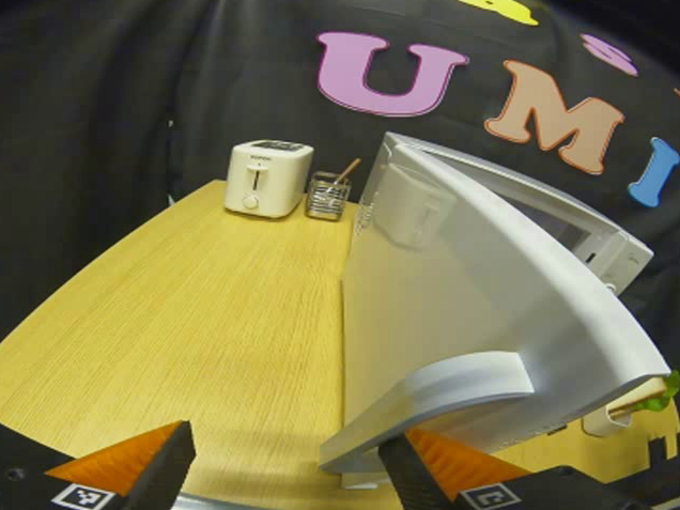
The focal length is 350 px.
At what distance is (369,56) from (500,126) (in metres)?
0.338

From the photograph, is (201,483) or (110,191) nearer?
(201,483)

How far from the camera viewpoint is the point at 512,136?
68.8cm

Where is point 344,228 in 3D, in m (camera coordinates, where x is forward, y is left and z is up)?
(0.660, -0.010, 0.059)

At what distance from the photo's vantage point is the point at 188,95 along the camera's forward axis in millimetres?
685

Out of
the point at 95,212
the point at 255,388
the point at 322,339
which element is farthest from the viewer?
the point at 95,212

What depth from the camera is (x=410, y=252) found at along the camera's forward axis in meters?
0.240

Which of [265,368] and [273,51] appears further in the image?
[273,51]

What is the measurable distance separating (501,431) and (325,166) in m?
0.769

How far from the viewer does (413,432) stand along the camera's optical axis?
118mm

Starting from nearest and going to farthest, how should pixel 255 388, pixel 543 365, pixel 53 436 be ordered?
pixel 543 365
pixel 53 436
pixel 255 388

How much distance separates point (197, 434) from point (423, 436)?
19.6 cm

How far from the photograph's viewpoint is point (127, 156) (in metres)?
0.643

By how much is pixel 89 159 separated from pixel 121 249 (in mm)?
310

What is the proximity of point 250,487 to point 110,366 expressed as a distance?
0.591ft

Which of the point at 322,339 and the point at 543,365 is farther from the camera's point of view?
the point at 322,339

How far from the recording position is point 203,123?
0.733 metres

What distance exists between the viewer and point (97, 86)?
0.461 meters

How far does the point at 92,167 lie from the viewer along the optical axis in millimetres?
547

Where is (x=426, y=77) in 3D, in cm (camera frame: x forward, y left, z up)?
(65.3, -20.7, 45.6)

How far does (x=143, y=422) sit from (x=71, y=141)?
58.6 cm

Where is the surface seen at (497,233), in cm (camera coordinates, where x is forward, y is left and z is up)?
(13.8, -6.9, 1.3)

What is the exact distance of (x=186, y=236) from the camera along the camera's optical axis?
19.13 inches
